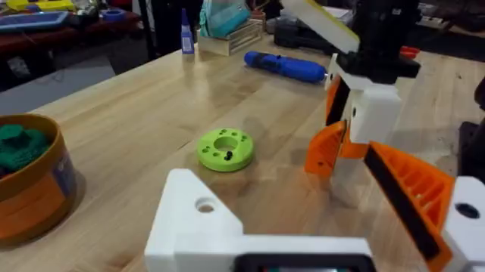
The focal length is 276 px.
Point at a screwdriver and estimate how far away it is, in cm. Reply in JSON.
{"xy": [287, 66], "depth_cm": 64.4}
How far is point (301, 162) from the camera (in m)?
0.431
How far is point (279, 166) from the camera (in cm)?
42.2
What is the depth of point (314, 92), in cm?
61.4
